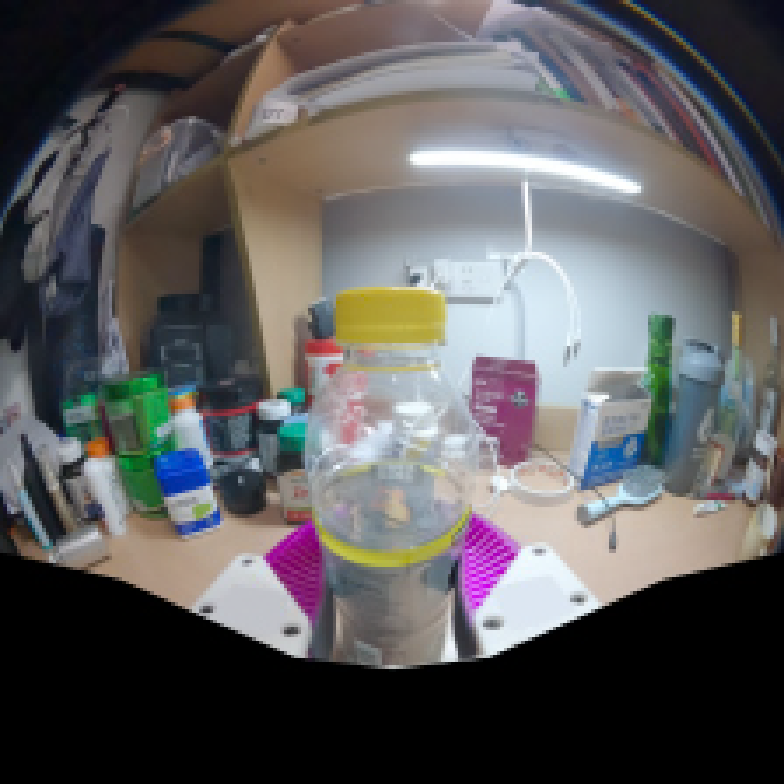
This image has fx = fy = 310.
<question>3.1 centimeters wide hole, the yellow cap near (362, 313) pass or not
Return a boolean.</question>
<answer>true</answer>
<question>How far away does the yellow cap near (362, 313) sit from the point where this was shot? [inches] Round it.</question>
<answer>3 inches or so.</answer>
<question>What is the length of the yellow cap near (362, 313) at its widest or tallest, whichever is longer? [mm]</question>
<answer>Probably 29 millimeters.</answer>
